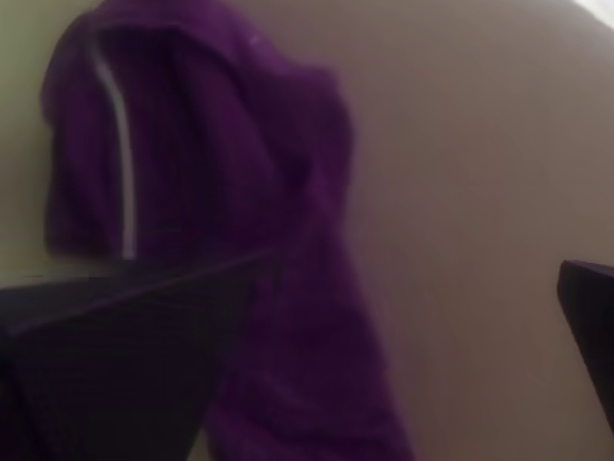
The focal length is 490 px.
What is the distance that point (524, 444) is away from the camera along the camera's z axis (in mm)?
287

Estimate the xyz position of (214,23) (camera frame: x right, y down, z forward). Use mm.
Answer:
(-67, -135, 308)

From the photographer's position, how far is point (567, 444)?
0.282 meters

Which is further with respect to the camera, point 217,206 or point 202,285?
point 217,206

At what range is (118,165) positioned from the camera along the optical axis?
318mm

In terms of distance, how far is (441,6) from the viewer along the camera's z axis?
409 millimetres

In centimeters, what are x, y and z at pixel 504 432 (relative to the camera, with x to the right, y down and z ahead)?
(12.2, 14.0, 29.1)

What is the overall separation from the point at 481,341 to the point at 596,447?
0.386ft

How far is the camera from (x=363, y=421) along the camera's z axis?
0.285 metres

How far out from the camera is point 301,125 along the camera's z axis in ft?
1.014

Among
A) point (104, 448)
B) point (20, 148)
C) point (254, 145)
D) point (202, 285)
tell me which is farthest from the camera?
point (20, 148)

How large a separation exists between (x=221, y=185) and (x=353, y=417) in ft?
0.521

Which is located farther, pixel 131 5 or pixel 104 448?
pixel 131 5

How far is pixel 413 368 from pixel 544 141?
206mm

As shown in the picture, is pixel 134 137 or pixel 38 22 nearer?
pixel 134 137

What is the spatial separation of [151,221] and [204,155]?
60 mm

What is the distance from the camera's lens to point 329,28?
41.0 centimetres

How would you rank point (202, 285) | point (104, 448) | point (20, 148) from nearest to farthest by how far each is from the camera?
point (104, 448), point (202, 285), point (20, 148)

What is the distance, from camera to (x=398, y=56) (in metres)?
0.393

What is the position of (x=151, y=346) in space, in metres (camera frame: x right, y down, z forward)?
(-0.026, 0.019, 0.077)

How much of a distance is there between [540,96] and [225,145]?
26.3 cm

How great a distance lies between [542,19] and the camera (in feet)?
1.299

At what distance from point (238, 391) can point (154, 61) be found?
0.215m
